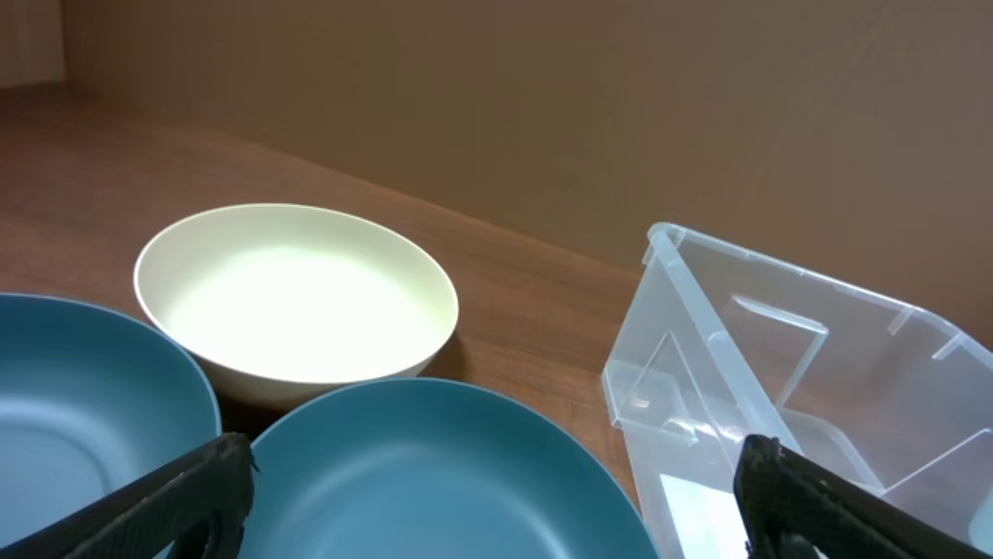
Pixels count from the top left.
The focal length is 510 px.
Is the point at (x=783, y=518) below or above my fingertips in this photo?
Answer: The point at (x=783, y=518) appears below the fingertips in the photo.
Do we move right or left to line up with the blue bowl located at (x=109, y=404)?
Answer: It's left for the blue bowl located at (x=109, y=404).
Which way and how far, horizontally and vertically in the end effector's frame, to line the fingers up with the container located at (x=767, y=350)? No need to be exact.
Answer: It's 24 centimeters to the right and 18 centimeters down.
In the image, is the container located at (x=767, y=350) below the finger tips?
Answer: No.
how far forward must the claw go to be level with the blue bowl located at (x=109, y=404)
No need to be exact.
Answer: The blue bowl located at (x=109, y=404): 13 centimeters.
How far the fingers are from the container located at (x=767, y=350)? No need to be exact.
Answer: Something like 43 centimeters.
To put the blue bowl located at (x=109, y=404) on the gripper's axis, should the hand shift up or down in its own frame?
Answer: Go down.
